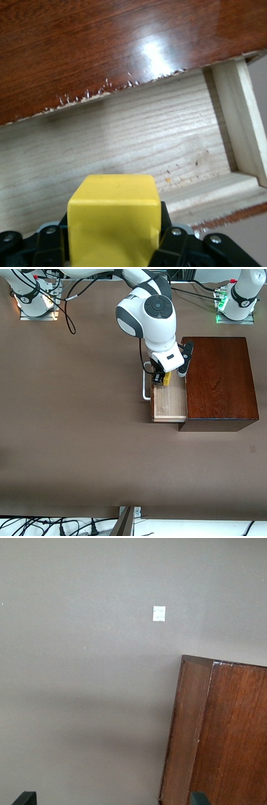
(1) Tell me how much farther the gripper must advance to line up with the box located at (x=263, y=760). Answer in centimeters. Answer in JSON.
Solution: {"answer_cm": 20.3}
(2) In the left-right direction, how far is the box located at (x=263, y=760) from the fingers (centimeters)? Answer in JSON. Positive means right.
Solution: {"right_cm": 19.9}
